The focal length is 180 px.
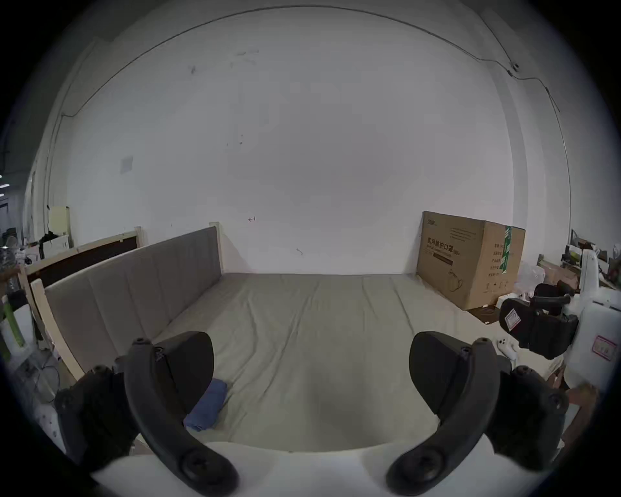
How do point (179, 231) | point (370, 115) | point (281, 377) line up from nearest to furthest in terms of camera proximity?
point (281, 377), point (370, 115), point (179, 231)

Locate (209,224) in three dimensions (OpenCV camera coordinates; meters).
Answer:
(-0.747, -0.183, 1.214)

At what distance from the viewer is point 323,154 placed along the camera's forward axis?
1.119 m

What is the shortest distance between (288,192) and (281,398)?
1114mm

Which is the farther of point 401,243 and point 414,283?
point 401,243

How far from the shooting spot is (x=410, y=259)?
4.271 feet

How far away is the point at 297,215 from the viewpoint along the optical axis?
1216 mm

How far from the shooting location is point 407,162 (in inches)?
44.16

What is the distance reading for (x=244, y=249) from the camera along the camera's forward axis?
4.145 feet

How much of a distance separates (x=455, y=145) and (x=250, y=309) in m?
1.888

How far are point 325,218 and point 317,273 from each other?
15.41 inches

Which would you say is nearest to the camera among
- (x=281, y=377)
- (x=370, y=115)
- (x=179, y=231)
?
(x=281, y=377)

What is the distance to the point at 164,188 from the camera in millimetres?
1131

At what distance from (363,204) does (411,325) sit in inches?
32.52

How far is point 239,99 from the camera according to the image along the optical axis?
993mm

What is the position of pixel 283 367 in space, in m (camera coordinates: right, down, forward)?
(-0.086, 0.373, 0.499)

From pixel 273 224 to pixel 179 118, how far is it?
124.0 cm

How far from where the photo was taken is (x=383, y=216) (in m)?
1.223

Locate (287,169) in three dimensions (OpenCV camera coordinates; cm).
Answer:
(-15.5, -53.2, 113.9)

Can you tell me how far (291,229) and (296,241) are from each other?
0.287ft

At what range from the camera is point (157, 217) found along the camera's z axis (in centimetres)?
118.3

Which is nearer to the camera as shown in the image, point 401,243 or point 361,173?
point 361,173
